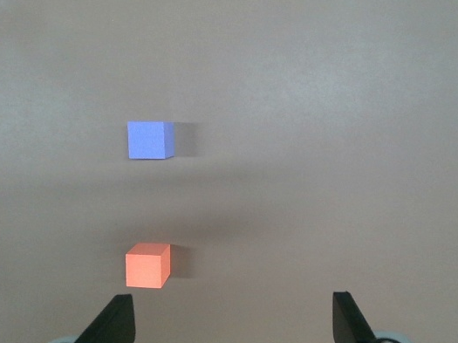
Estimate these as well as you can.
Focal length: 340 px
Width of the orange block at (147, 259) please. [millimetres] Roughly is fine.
77 mm
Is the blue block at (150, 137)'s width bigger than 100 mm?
No
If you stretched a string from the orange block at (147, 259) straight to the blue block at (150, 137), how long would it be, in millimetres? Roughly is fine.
210 mm
